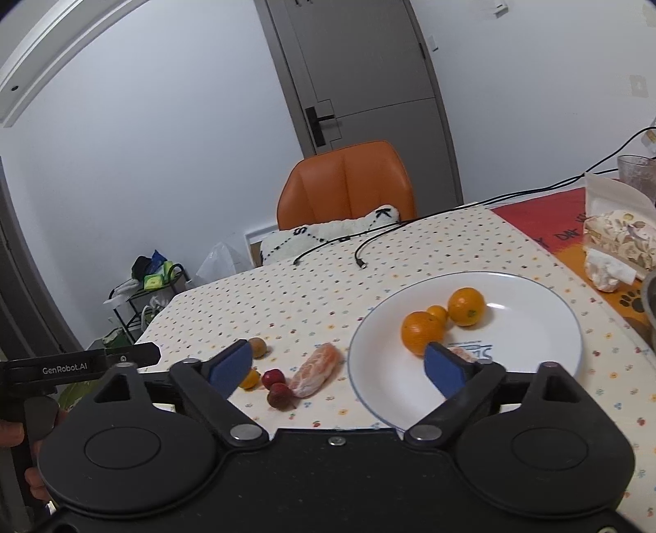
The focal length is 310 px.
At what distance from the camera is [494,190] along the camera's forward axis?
4.409 feet

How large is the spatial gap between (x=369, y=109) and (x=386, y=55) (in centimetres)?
35.9

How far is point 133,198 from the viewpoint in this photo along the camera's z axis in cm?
168.2

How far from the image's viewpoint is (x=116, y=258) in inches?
72.45

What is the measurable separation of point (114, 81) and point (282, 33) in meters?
1.18

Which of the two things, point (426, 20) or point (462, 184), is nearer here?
point (426, 20)

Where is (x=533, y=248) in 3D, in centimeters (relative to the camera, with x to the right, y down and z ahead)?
(28.2, -3.3, 37.6)

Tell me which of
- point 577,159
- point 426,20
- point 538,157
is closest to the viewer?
point 577,159

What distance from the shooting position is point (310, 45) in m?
1.38

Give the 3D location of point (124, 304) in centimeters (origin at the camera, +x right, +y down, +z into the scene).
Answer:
(-155.2, 24.2, 182.7)

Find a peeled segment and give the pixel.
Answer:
(461, 353)

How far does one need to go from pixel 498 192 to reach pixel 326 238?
94.0cm

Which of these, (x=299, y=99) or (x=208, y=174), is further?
(x=208, y=174)

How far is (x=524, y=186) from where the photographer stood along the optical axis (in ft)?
3.51

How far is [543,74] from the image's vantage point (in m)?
0.67

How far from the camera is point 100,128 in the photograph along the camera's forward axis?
4.760 feet

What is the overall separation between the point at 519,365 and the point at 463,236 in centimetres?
30.5

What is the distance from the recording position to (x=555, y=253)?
0.36 meters
